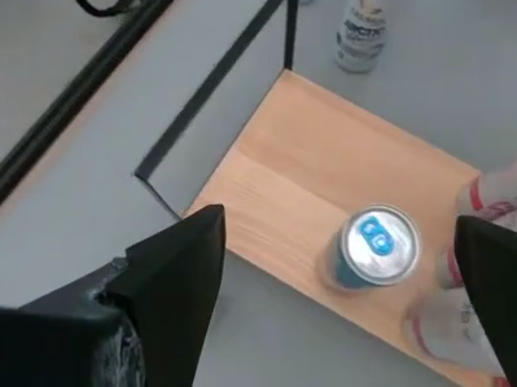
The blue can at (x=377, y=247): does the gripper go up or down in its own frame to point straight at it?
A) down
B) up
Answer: A) down
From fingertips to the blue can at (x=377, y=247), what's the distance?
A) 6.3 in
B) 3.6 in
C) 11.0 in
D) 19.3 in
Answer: A) 6.3 in
